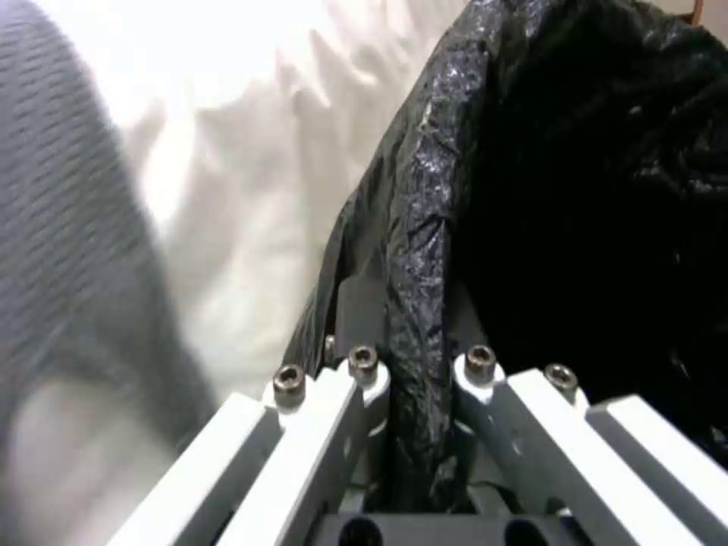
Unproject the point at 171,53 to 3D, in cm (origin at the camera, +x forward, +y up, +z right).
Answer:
(22.1, 10.0, -11.6)

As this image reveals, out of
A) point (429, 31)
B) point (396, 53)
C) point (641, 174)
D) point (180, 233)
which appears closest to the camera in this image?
point (641, 174)

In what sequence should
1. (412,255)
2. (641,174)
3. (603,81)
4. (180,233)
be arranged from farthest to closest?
(180,233), (641,174), (603,81), (412,255)

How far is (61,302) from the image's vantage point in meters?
0.17

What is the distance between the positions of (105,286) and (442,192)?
6.94 inches

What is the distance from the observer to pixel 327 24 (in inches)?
12.97

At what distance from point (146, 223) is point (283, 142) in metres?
0.12

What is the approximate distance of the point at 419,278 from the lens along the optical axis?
0.10 m

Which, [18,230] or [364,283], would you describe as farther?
[18,230]

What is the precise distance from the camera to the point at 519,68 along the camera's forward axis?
0.13 meters

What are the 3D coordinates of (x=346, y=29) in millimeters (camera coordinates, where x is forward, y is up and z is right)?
(348, 173, -16)

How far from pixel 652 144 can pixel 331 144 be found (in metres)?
0.24

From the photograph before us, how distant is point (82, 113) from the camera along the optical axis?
183 millimetres

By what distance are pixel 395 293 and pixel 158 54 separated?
202mm

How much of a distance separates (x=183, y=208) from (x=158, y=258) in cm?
2.9

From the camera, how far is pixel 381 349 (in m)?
0.10

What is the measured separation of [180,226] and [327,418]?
18.2 centimetres

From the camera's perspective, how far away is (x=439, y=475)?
3.44 inches

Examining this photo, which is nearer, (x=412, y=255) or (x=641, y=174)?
(x=412, y=255)

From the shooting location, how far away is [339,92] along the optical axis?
0.34 metres

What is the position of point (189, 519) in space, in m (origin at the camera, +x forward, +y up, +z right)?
(0.061, -0.031, -0.029)

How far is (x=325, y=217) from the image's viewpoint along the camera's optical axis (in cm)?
33.9
